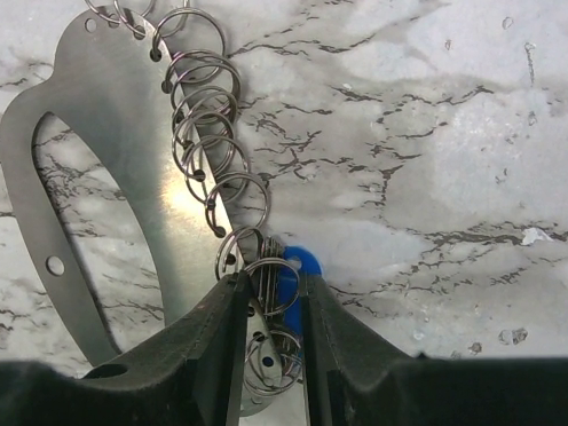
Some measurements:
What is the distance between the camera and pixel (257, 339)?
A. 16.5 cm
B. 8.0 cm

A

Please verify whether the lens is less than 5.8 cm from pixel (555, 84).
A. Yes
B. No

B

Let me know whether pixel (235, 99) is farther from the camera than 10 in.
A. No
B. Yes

A

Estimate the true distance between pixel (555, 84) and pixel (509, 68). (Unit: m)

0.016 m

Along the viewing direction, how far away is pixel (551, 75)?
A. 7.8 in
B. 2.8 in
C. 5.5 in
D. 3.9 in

C

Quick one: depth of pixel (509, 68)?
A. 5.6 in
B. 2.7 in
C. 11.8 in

A

